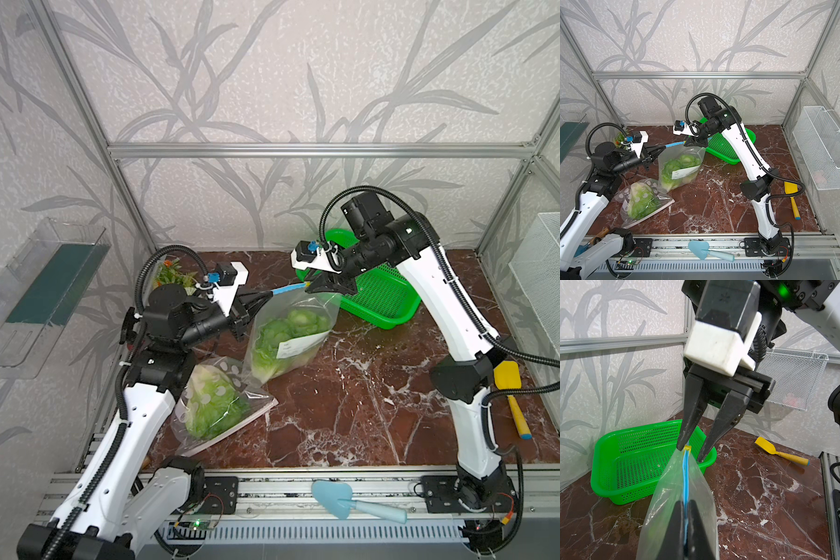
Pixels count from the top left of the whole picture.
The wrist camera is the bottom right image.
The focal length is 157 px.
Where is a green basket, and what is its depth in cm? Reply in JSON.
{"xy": [601, 454], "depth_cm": 51.1}
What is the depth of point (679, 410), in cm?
101.7
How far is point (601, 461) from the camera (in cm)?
49.5
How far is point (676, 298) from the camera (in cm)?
72.7
